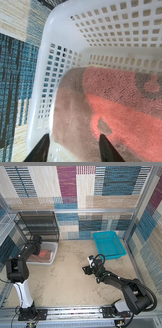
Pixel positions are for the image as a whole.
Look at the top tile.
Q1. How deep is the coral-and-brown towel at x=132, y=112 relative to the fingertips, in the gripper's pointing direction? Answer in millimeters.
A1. Around 13 mm

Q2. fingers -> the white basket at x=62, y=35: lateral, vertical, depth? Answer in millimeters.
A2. 21 mm to the left, 78 mm up and 125 mm forward

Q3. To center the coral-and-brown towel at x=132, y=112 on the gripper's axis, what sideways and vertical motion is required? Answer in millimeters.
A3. 66 mm to the right and 10 mm up

